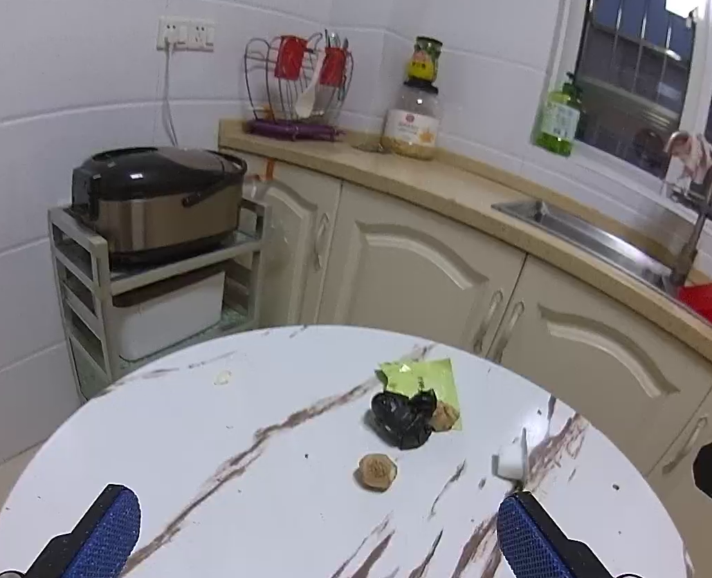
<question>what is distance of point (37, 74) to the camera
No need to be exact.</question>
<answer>27 inches</answer>
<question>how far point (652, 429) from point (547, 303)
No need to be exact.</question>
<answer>13 inches</answer>
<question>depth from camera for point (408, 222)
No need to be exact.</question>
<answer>36 inches</answer>
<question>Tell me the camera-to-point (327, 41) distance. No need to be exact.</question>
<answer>47 inches</answer>
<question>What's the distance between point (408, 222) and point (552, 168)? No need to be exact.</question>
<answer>24 inches</answer>
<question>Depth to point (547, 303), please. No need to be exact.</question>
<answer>31 inches</answer>
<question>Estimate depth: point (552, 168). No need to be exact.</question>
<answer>48 inches</answer>
